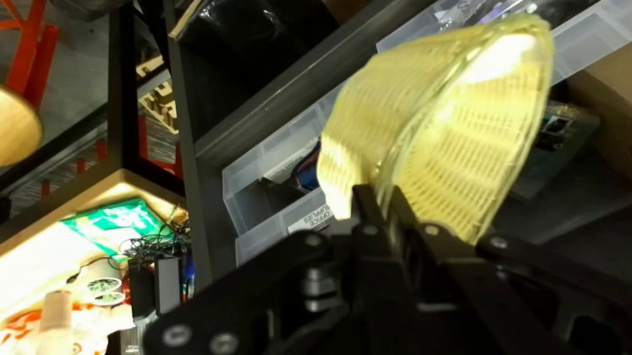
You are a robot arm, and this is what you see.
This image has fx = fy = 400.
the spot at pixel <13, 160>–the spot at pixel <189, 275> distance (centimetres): 62
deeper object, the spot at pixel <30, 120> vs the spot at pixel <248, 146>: spot at pixel <30, 120>
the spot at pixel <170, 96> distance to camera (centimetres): 174
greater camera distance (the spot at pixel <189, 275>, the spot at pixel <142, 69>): spot at pixel <142, 69>
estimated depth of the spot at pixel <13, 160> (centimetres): 109
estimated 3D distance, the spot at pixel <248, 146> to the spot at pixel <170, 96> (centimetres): 130
